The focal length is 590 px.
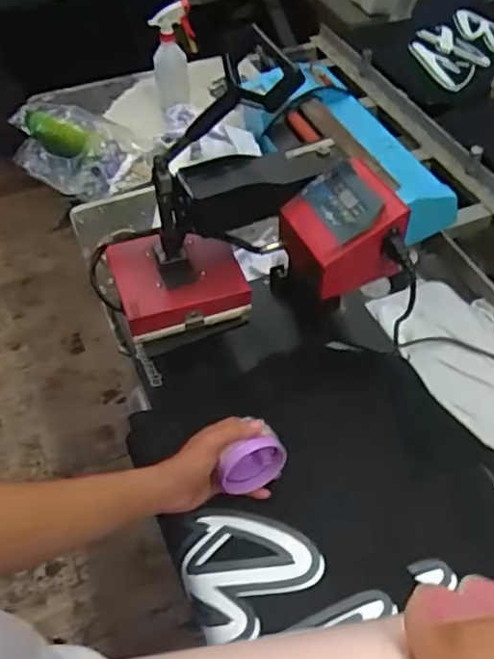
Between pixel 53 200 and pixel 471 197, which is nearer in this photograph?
pixel 471 197

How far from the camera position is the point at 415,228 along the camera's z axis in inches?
41.12

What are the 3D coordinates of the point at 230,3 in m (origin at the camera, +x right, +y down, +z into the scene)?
(-0.052, -1.057, 1.986)

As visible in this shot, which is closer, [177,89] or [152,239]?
[152,239]

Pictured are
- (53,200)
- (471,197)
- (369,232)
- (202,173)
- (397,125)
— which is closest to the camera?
(369,232)

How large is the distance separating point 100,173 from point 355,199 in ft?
2.18

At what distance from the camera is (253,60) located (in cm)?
150.9

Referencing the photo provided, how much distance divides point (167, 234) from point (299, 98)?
60.3 cm

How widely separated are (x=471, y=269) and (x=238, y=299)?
513mm

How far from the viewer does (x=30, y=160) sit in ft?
4.25

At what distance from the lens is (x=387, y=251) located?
2.318ft

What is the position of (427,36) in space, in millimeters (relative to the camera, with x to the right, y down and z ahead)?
(477, -774, 1592)

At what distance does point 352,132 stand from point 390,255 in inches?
22.20

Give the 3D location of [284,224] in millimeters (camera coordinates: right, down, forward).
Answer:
(47, -132, 744)

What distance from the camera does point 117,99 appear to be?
1435 millimetres

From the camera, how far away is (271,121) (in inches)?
49.37

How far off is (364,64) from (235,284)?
101.0 centimetres

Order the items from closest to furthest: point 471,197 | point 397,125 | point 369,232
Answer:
point 369,232 < point 471,197 < point 397,125

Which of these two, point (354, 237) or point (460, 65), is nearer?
point (354, 237)

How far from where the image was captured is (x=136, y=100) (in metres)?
1.48

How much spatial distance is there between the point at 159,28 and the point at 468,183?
0.73m

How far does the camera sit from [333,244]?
693 millimetres

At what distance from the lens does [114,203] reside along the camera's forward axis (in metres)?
1.20
